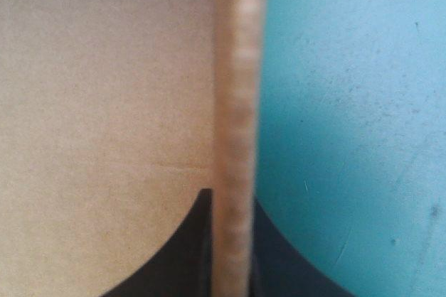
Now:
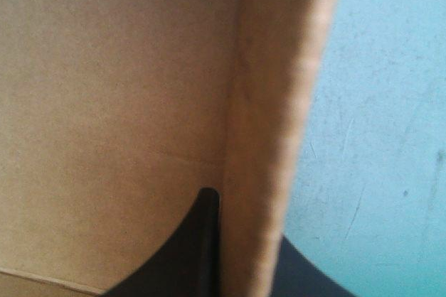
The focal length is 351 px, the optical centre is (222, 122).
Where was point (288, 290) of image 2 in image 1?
on the gripper
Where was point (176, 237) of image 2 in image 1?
on the gripper
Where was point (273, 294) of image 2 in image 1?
on the gripper
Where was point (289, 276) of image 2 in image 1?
on the gripper
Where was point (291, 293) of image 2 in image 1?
on the gripper
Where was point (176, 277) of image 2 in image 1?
on the gripper
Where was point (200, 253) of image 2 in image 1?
on the gripper
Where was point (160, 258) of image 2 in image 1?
on the gripper
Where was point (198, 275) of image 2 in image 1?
on the gripper
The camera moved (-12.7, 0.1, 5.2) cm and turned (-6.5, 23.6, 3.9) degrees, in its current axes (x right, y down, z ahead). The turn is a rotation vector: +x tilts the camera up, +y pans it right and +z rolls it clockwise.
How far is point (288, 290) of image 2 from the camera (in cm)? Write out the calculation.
Match in image 1: it moves with the camera, so can't triangulate
Depth: about 6.5 cm
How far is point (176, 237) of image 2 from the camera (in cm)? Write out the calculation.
Match in image 1: it moves with the camera, so can't triangulate
Depth: about 8.7 cm
